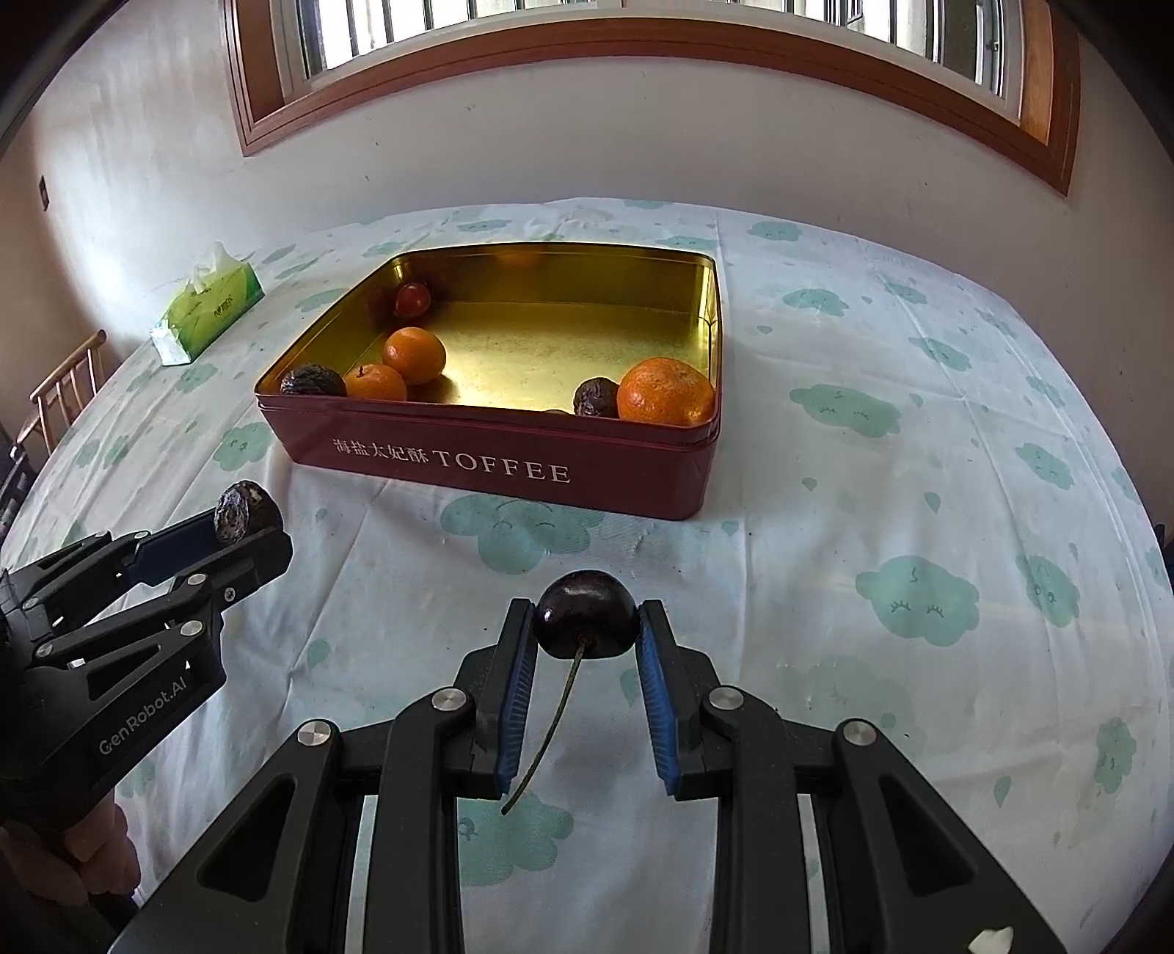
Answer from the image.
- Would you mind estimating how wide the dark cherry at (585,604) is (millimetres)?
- Around 26 mm.
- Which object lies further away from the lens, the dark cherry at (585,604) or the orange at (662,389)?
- The orange.
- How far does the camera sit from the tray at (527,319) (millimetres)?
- Around 297 mm.
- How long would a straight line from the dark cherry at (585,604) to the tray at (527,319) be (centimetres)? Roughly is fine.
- Around 24 cm.
